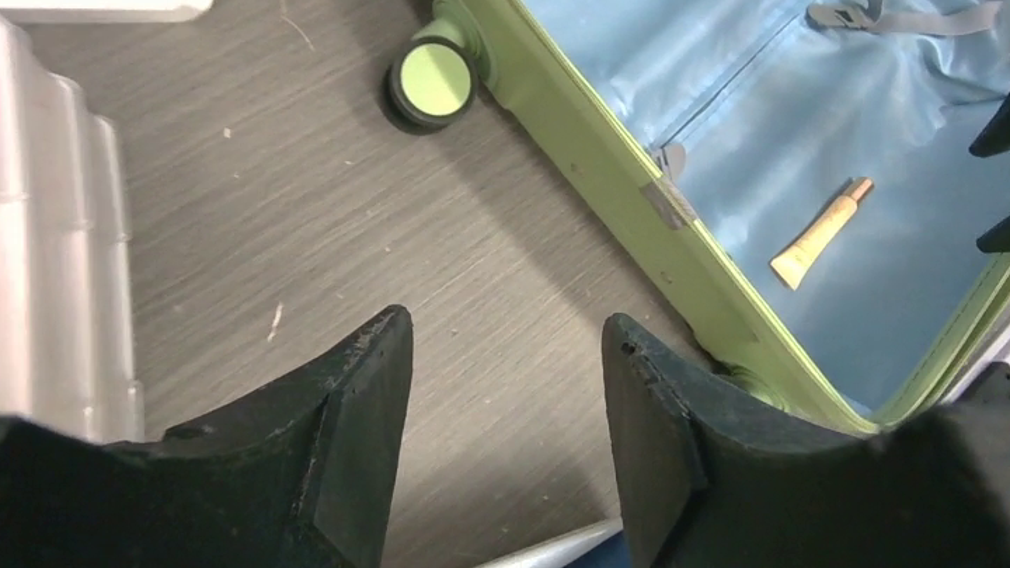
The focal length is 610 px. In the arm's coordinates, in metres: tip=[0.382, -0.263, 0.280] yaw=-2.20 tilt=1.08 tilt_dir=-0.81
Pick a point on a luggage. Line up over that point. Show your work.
Luggage: pixel (706, 110)
Where the gripper would land: (383, 344)
Offset right in the image ~ 0.246 m
Offset up in the image ~ 0.188 m
Image right, in the arm's axes = (cos(yaw), sin(yaw)) = (cos(-2.20), sin(-2.20)) = (-0.589, -0.808)
Image up, in the arm's axes = (-sin(yaw), cos(yaw)) = (0.808, -0.589)
Move = offset right * image right + offset up * image up = 0.246 * (-0.589, -0.808) + 0.188 * (0.808, -0.589) = (0.007, -0.309) m
Goal = tip + move = (0.382, -0.263) + (0.007, -0.309) = (0.389, -0.572) m
Length of the move = sqrt(0.007**2 + (-0.309)**2) = 0.309 m
Lined up before the move (within 0.02 m)? 0.309 >= 0.02, so no
